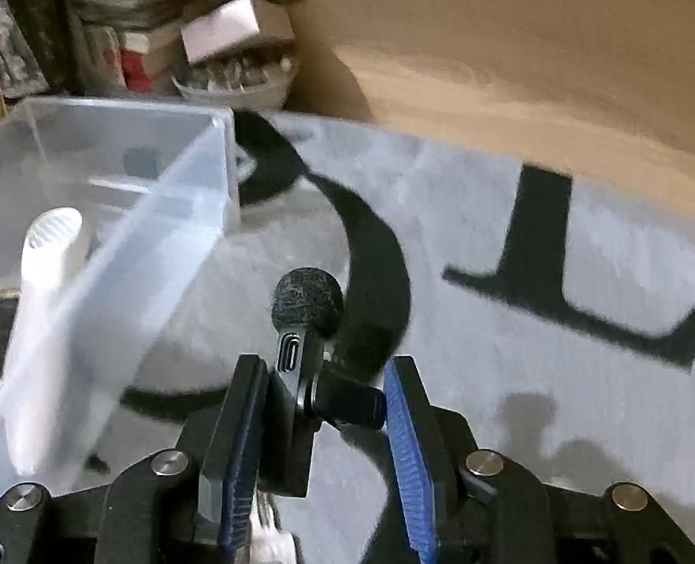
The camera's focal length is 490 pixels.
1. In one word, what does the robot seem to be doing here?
Grasping
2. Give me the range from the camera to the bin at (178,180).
19.6 cm
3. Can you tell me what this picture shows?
A gripper with blue-padded jaws holds a small black clip-on microphone over a grey cloth with large black lettering, next to a clear plastic bin with a white object inside.
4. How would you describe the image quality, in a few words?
Soft and slightly grainy, with indoor lighting
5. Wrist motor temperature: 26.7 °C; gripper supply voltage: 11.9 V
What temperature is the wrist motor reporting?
The wrist motor is reporting 26.7 °C.
